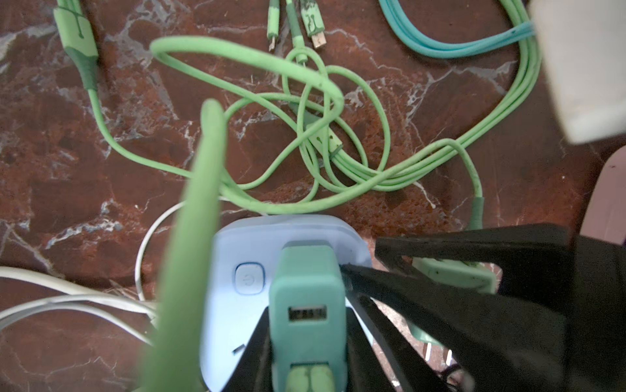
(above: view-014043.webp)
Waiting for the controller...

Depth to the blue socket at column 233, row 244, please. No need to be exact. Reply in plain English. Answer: 11 centimetres from the camera.
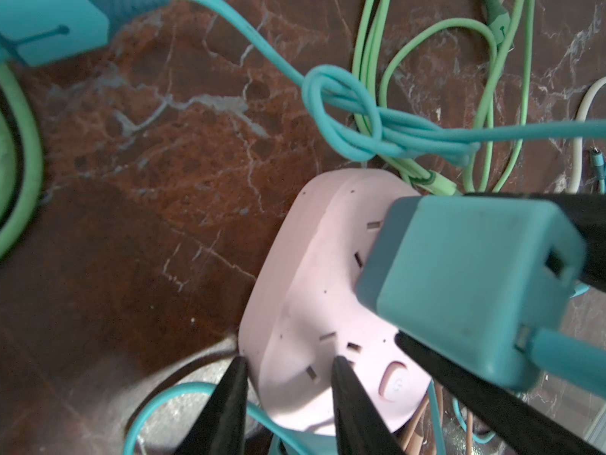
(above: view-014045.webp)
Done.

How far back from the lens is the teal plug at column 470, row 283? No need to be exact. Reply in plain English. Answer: Maybe 6 centimetres.
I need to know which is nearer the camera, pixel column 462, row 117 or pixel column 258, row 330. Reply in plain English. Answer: Pretty sure it's pixel column 258, row 330.
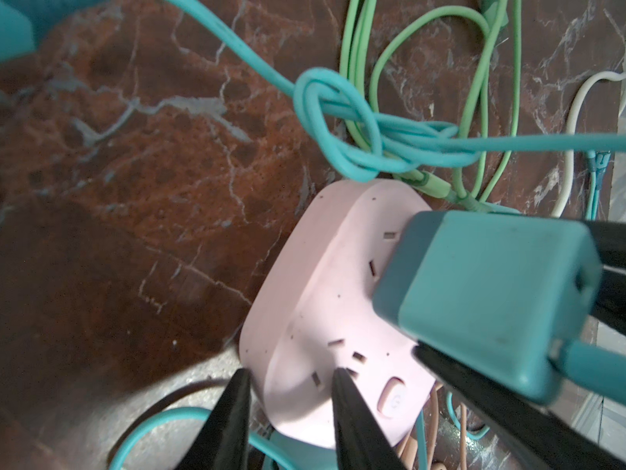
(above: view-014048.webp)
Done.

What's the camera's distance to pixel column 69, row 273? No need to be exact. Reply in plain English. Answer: Its depth is about 7 centimetres.
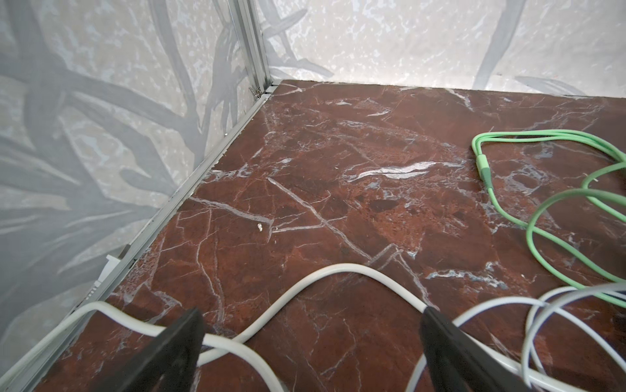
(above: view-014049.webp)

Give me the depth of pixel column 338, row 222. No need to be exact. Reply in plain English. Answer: The depth is 21 centimetres.
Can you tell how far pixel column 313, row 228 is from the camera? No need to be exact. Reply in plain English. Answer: The camera is 21 centimetres from pixel column 313, row 228.
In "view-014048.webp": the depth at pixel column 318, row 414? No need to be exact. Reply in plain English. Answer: Looks like 10 centimetres.
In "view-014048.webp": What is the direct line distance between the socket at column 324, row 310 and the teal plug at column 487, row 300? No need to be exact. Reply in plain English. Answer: 5 centimetres
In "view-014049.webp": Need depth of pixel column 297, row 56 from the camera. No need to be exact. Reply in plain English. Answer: About 42 centimetres from the camera.
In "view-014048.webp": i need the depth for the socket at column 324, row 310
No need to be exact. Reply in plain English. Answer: It's roughly 9 centimetres from the lens.
